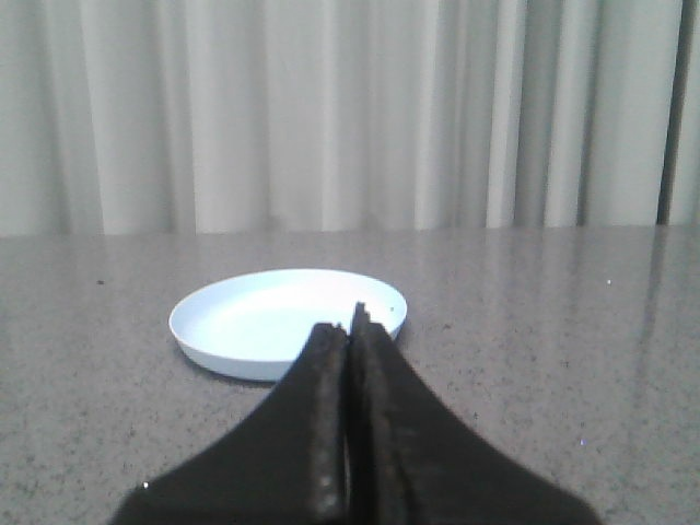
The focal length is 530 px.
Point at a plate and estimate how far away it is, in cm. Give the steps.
Pixel: (264, 317)
Edge pixels: (181, 349), (398, 290)
Apparent size = √((398 − 181)² + (349 − 290)²) = 225 px
Real size ≈ 18.5 cm
Distance from the camera = focal length × real size ÷ apparent size = 530 × 18.5 ÷ 225 = 43.6 cm
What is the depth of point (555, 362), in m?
0.378
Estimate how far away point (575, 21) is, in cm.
71.2
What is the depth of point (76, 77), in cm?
71.8
